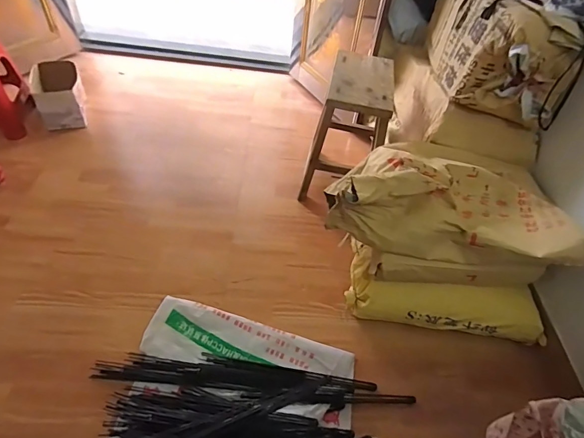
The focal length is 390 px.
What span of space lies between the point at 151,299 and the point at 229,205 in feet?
1.764

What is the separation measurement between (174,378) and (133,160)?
1.069 metres

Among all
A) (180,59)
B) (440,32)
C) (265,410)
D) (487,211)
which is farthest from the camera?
(180,59)

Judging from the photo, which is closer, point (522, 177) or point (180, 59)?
point (522, 177)

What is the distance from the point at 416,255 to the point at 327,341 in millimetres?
446

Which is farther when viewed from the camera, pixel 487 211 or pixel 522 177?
pixel 522 177

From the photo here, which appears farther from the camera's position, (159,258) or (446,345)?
(159,258)

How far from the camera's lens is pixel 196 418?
97.5cm

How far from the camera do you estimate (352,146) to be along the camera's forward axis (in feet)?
7.206

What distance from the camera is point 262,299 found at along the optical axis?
141.8 centimetres

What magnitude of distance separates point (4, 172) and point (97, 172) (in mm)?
345

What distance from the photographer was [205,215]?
1.646 metres

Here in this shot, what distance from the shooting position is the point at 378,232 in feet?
3.562

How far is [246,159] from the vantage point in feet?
5.979

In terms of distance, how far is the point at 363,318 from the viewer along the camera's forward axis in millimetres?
1300

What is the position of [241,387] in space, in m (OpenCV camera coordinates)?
(-0.149, 0.510, 1.152)

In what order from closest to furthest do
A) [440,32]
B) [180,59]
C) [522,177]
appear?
[522,177] → [440,32] → [180,59]

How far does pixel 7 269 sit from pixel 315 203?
3.849 feet

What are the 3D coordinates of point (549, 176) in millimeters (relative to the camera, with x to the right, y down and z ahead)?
(996, -164, 1441)

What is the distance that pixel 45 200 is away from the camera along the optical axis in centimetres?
159.6

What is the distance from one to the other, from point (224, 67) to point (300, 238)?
59.25 inches

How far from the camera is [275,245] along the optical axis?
5.294ft

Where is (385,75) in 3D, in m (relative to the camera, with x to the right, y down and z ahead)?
(0.372, -0.562, 1.525)
